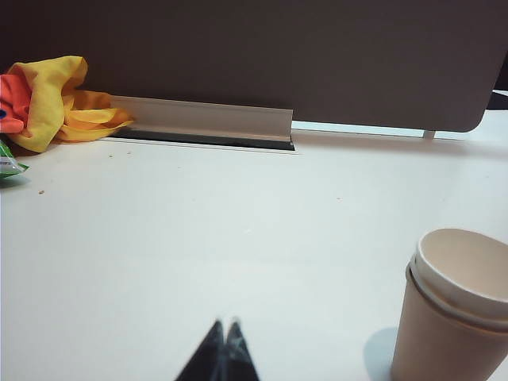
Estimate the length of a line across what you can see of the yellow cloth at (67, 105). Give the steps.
Physical size: about 14.0 cm
Edges: (61, 57), (72, 141)
Size in pixels = sqrt((72 - 61)^2 + (141 - 57)^2) = 85 px
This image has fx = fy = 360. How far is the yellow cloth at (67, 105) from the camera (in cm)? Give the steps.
Depth = focal length * physical size / size in pixels = 360 * 14.0 / 85 = 59.3 cm
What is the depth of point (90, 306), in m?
0.307
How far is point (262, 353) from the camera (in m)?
0.278
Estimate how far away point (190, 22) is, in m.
0.674
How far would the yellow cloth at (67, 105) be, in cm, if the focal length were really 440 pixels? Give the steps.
Depth = focal length * physical size / size in pixels = 440 * 14.0 / 85 = 72.5 cm
